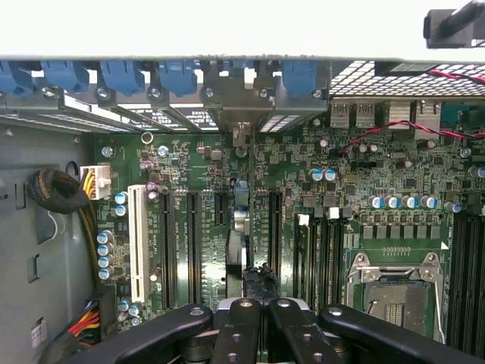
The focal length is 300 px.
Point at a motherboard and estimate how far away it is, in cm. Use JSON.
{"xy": [351, 223], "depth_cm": 22.8}
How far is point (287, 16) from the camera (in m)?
0.072
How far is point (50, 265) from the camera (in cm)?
18.3
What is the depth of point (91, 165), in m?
0.224
